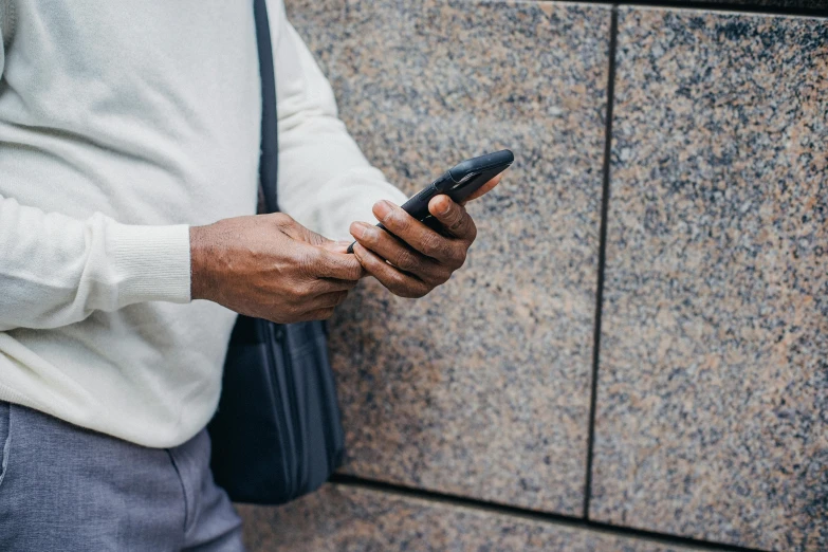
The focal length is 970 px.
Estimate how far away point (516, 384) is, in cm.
103.7
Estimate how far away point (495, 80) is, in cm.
96.5
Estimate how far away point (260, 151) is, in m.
0.889
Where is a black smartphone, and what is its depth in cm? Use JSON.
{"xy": [456, 185], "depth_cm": 74.1}
